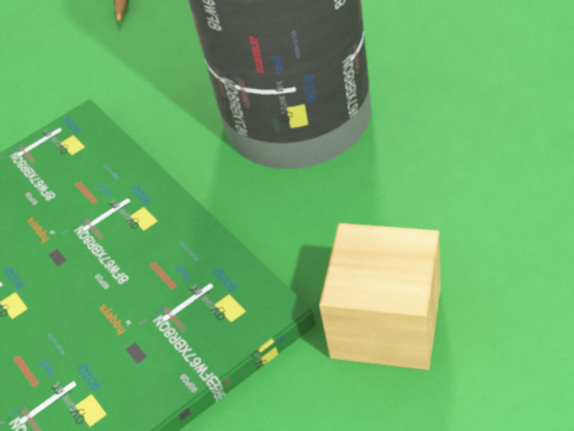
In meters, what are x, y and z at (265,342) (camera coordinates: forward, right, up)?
(0.296, -0.007, -0.042)

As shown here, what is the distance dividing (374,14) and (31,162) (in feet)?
0.56

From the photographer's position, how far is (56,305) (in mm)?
319

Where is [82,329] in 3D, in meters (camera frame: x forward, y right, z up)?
(0.311, -0.072, -0.040)

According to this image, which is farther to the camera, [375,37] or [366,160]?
[375,37]

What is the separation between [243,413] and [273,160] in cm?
10.9

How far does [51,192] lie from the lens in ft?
1.17

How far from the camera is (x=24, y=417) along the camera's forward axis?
29.1 centimetres

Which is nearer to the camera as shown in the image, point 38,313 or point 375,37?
point 38,313

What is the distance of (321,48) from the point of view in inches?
12.46

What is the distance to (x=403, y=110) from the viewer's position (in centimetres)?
37.0

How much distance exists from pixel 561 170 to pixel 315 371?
0.408 feet

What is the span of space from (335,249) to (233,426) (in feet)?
0.22

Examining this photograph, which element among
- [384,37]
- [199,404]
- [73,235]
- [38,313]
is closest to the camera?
[199,404]

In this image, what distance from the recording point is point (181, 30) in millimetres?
428

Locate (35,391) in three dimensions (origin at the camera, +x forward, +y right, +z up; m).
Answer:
(0.297, -0.084, -0.059)

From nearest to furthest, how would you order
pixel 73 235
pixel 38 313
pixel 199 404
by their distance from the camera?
pixel 199 404
pixel 38 313
pixel 73 235

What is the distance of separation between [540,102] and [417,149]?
55mm

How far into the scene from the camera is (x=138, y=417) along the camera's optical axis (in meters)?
0.28

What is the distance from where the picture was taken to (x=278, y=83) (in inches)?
12.72

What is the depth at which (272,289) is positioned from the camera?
31.0 centimetres

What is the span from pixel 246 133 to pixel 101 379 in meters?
0.11
